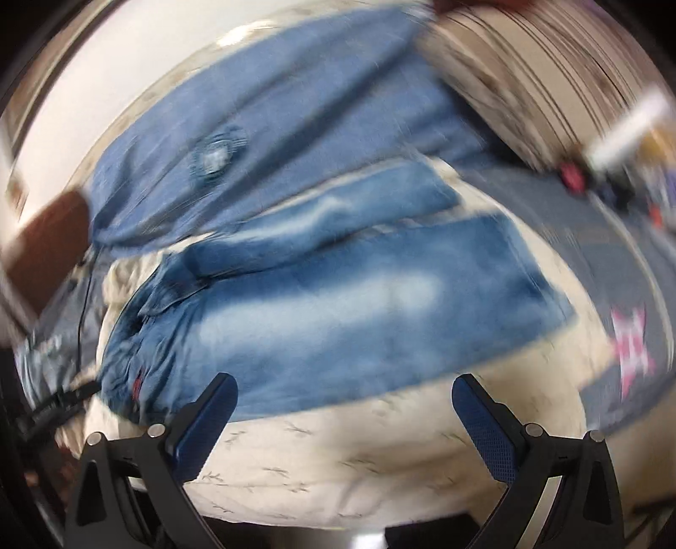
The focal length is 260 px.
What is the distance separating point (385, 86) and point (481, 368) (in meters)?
0.532

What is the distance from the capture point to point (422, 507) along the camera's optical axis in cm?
12.8

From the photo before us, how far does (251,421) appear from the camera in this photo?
18.7 cm

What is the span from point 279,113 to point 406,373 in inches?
20.89

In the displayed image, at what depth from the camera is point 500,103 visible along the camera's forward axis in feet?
0.841

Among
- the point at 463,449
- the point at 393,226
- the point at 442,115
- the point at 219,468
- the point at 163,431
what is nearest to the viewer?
the point at 163,431

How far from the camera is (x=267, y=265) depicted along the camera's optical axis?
319 mm

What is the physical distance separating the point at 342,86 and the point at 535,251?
0.446 metres

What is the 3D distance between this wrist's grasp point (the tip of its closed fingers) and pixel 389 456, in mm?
79

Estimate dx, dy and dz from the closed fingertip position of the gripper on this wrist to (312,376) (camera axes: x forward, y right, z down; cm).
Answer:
(6.8, -2.4, 2.6)

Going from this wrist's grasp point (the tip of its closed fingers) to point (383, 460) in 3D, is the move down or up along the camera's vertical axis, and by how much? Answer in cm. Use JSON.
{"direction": "down", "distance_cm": 7.3}

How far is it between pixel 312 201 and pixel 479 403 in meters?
0.357

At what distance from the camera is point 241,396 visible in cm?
20.4

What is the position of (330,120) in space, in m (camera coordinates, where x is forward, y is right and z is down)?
(0.430, -0.022, -0.348)

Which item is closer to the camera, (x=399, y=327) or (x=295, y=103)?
(x=399, y=327)

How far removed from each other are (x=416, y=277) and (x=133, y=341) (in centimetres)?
36.4

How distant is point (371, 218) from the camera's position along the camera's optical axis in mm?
293

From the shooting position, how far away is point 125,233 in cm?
51.8

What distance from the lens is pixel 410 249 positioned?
24.6 centimetres

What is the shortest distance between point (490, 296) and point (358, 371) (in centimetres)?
12.3

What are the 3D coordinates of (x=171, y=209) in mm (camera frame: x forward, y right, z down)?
(504, -407, -210)

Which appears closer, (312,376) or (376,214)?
(312,376)

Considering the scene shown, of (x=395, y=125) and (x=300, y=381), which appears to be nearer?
(x=300, y=381)

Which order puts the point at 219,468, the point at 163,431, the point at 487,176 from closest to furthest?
the point at 163,431 → the point at 219,468 → the point at 487,176

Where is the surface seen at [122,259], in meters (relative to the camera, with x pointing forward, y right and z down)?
(0.462, -0.531, -0.091)

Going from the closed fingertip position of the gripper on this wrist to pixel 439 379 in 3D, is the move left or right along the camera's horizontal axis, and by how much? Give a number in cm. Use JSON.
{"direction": "right", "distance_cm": 6.7}

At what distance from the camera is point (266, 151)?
44.9cm
